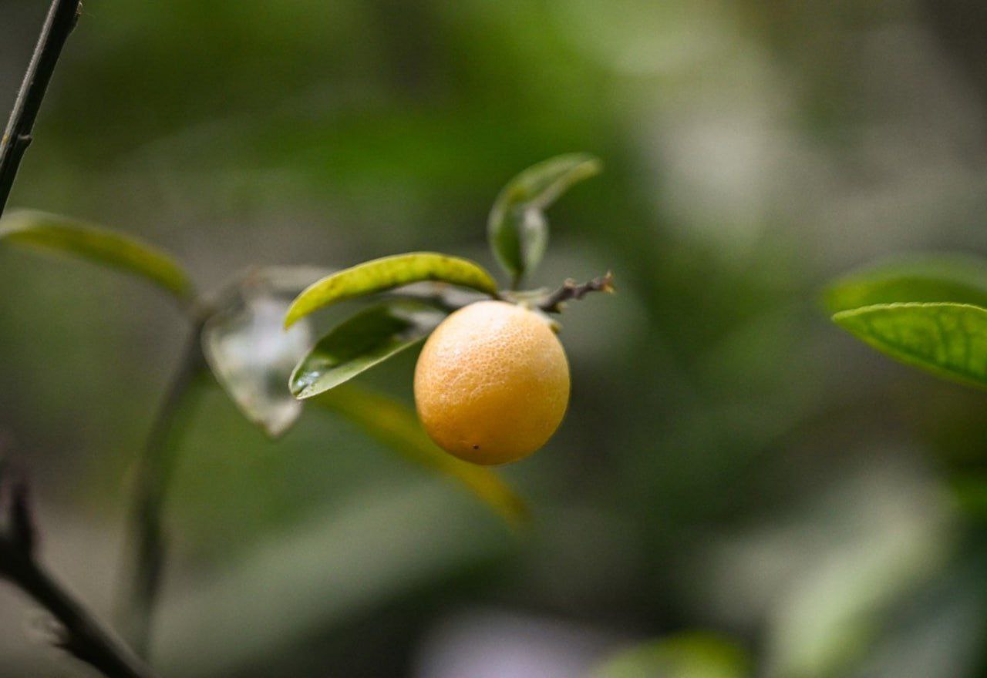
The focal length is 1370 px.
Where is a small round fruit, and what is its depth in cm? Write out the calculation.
Location: (492, 382)
Edges: (474, 461), (510, 303)
Size in pixels = √((510 − 474)² + (461 − 303)²) = 162 px
Actual size ≈ 2.7 cm
Distance = focal length × actual size ÷ size in pixels = 1370 × 2.7 ÷ 162 = 22.8 cm
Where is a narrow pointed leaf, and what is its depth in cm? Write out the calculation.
Location: (419, 444)
Edges: (333, 389), (526, 514)
Size in pixels = √((526 − 333)² + (514 − 389)²) = 230 px
Actual size ≈ 5.4 cm
Distance = focal length × actual size ÷ size in pixels = 1370 × 5.4 ÷ 230 = 32.2 cm
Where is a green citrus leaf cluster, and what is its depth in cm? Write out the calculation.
Location: (529, 210)
Edges: (499, 261), (571, 152)
Size in pixels = √((571 − 499)² + (261 − 152)²) = 131 px
Actual size ≈ 2.6 cm
Distance = focal length × actual size ÷ size in pixels = 1370 × 2.6 ÷ 131 = 27.2 cm
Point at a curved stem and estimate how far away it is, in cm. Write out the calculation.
Location: (153, 502)
Edges: (136, 650), (197, 325)
Size in pixels = √((197 − 136)² + (650 − 325)²) = 331 px
Actual size ≈ 7.7 cm
Distance = focal length × actual size ÷ size in pixels = 1370 × 7.7 ÷ 331 = 31.9 cm
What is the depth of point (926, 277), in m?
0.296
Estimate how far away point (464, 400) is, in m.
0.227
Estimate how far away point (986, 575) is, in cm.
39.1
